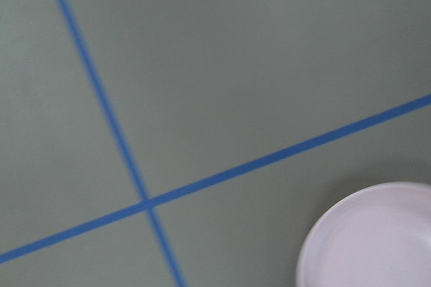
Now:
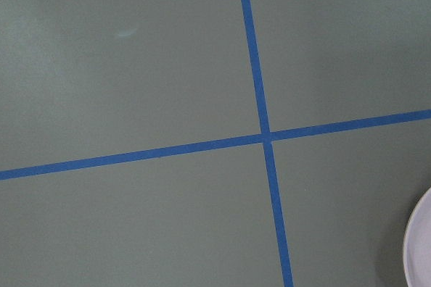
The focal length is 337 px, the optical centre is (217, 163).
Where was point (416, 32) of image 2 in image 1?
out of view
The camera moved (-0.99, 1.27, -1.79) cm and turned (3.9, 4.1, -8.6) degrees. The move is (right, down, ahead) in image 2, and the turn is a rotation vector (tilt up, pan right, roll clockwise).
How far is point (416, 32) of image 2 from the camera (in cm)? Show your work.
Same point in image 1: out of view, so can't triangulate
Depth ≈ 37.8 cm
